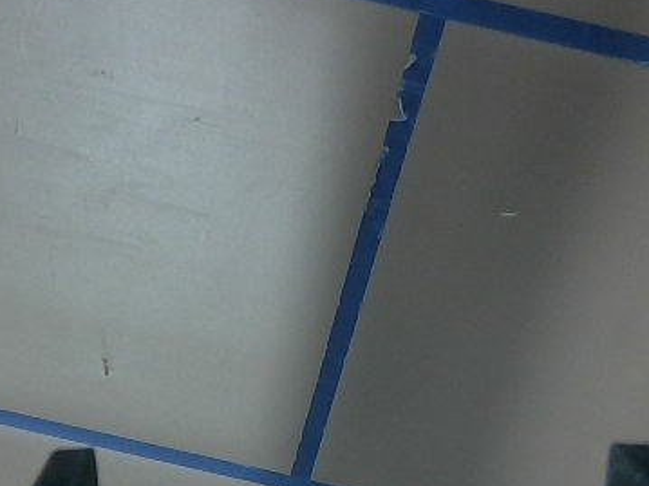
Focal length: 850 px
point (58, 6) distance to camera: 31.3 cm
point (611, 253) distance to camera: 34.3 cm
point (362, 271) distance to camera: 35.4 cm
point (353, 299) distance to camera: 36.0 cm
point (150, 168) distance to camera: 34.0 cm
point (366, 188) distance to camera: 33.8 cm
point (422, 223) depth: 34.3 cm
